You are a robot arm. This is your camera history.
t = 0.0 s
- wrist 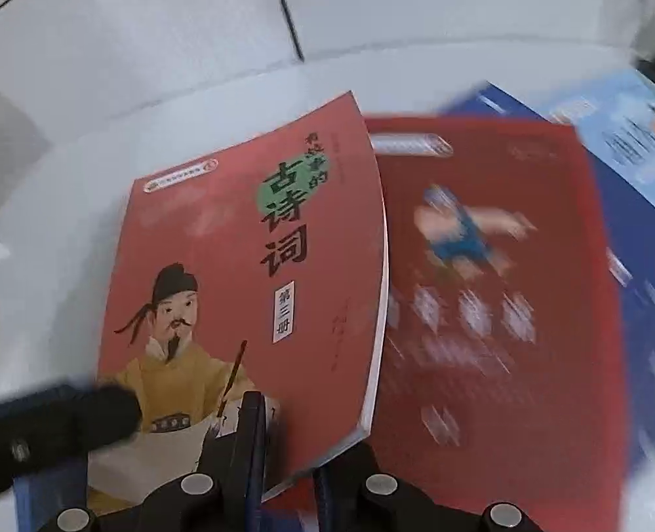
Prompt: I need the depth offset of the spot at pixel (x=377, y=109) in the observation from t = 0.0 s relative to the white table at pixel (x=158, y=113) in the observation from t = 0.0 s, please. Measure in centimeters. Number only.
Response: -6.2

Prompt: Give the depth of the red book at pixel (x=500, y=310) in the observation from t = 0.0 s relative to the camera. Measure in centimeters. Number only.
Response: 16.5

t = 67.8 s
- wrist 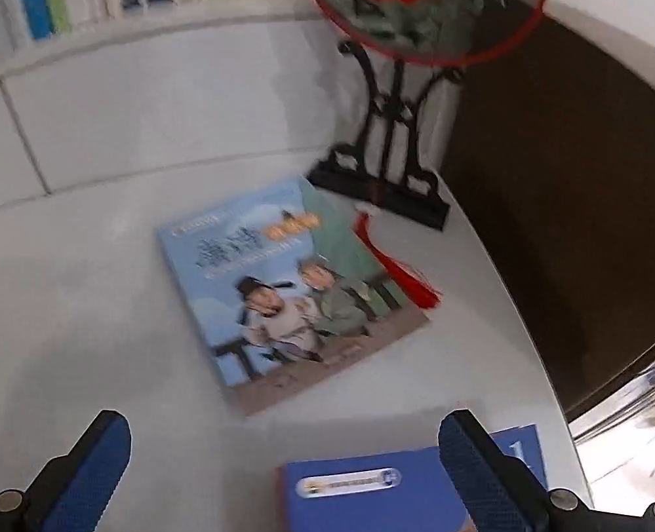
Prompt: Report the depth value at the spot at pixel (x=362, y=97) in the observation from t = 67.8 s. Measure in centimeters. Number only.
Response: 44.3

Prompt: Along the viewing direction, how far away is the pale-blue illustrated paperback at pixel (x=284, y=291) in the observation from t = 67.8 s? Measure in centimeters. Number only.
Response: 33.9

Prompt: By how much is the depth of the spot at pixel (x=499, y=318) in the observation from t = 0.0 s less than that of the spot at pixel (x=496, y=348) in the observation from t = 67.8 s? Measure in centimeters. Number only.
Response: 16.9

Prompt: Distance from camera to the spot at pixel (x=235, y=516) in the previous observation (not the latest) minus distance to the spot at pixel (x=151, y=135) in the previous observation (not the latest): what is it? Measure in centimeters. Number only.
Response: -24.6

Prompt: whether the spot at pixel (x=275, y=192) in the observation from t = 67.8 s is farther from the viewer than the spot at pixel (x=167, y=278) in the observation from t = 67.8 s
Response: Yes.

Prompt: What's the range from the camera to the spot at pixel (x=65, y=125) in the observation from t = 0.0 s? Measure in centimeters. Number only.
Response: 33.8

